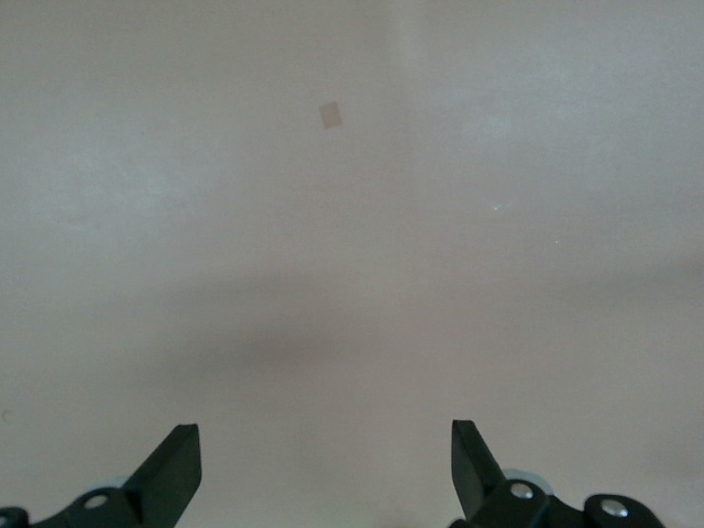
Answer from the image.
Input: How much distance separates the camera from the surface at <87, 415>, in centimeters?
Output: 66.2 centimeters.
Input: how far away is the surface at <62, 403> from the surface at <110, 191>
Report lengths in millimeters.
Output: 346 millimeters.
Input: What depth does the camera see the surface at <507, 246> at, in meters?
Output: 0.564 meters.
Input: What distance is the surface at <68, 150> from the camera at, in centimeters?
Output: 58.1 centimeters.
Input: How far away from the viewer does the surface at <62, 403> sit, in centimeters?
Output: 66.1 centimeters.
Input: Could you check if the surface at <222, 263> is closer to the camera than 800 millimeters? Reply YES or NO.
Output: YES.
